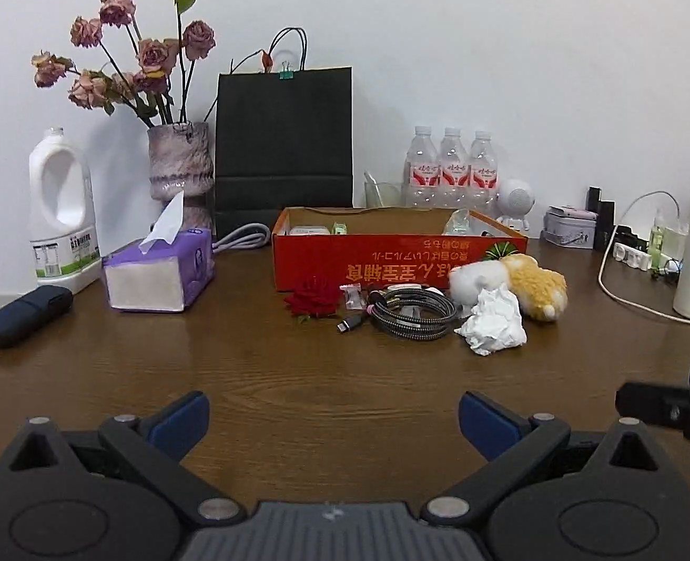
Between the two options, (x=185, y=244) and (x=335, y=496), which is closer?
(x=335, y=496)

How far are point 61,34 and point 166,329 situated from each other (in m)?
0.91

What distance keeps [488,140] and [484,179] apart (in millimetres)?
87

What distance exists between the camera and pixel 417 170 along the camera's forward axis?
0.73 metres

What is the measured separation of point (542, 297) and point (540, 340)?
47 millimetres

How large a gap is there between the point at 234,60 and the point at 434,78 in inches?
16.37

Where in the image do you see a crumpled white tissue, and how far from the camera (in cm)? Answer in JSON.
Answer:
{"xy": [494, 321], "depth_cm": 33.8}

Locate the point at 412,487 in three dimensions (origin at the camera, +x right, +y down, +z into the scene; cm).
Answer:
(3.8, 11.4, 19.5)

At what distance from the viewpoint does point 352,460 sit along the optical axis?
0.21 m

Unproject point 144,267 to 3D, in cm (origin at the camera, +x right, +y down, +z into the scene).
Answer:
(-21.7, -1.6, 38.9)

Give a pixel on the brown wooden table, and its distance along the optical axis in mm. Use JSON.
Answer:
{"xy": [283, 366], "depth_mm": 315}

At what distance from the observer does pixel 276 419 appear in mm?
251

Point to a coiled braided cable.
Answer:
(410, 313)

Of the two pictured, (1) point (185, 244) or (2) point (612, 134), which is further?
(2) point (612, 134)

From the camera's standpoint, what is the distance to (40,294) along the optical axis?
383 millimetres

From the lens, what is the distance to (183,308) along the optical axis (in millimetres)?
408

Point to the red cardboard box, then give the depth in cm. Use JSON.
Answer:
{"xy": [400, 260], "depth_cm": 47.0}

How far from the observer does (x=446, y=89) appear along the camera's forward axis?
726 millimetres

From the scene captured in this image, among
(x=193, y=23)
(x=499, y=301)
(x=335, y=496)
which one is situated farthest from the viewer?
(x=193, y=23)

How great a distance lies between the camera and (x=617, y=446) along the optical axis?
66 millimetres

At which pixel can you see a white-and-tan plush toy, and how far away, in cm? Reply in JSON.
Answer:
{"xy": [520, 281], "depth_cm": 39.8}

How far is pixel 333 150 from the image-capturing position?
0.67 m
